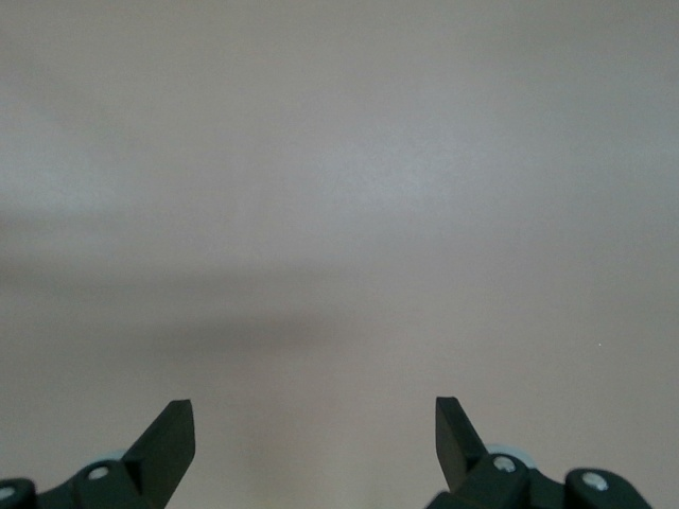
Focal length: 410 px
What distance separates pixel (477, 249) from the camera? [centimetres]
63.4
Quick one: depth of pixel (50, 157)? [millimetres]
619
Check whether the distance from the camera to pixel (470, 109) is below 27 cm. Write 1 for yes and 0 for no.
0
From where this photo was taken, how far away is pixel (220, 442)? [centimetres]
66.6
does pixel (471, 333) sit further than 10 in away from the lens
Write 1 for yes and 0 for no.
1
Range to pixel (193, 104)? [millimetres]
612
